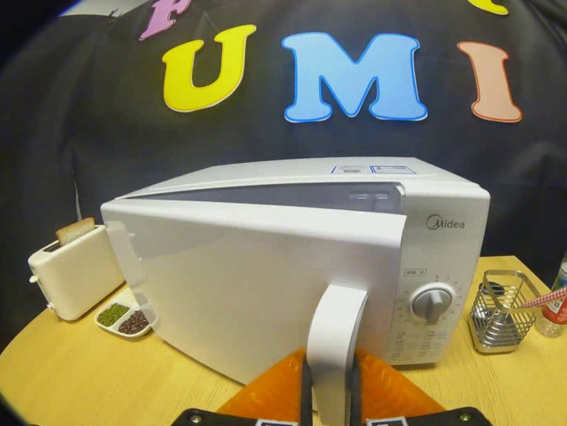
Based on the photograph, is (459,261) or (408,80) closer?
(459,261)

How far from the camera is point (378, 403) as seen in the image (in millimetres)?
70

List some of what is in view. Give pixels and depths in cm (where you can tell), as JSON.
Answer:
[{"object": "wood-grain counter", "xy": [88, 390]}, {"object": "rounded toaster", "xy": [76, 272]}, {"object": "wire basket", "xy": [496, 325]}, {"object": "microwave door", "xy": [259, 288], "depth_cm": 14.7}, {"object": "boxy microwave", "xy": [446, 227], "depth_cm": 16.8}]

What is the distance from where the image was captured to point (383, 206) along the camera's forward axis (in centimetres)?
17.8

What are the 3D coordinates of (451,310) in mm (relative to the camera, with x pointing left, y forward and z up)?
(-151, 192, -100)

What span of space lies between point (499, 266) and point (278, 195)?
497 millimetres

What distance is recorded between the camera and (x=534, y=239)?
46.7 centimetres

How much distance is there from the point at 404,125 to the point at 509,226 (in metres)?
0.396

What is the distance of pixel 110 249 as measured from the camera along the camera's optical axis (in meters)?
0.531

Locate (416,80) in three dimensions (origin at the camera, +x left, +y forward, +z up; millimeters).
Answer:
(-296, 515, 386)

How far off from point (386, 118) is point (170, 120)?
0.586 meters

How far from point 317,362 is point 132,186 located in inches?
33.08

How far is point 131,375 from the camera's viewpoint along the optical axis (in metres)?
0.263

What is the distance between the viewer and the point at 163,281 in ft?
0.713

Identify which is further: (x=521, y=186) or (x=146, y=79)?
(x=146, y=79)

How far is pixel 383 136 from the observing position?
0.580 metres

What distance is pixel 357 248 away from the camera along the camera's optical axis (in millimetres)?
109

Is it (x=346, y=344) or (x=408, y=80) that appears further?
(x=408, y=80)
